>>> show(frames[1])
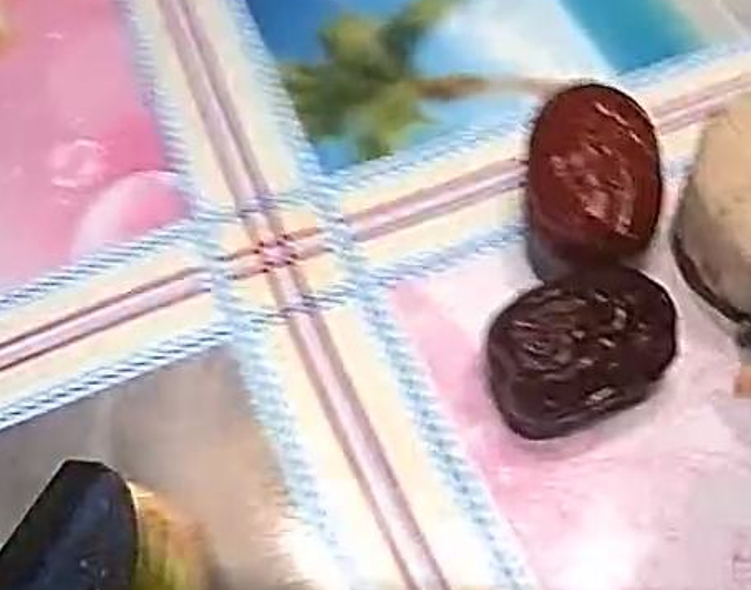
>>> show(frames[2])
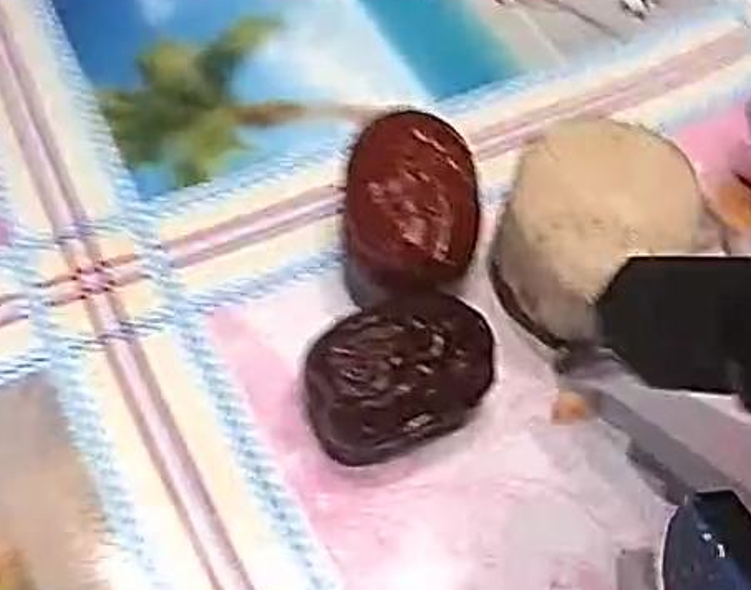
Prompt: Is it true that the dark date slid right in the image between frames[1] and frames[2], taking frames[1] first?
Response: no

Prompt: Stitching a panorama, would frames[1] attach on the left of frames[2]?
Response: yes

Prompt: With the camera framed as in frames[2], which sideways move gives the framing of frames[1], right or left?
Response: left

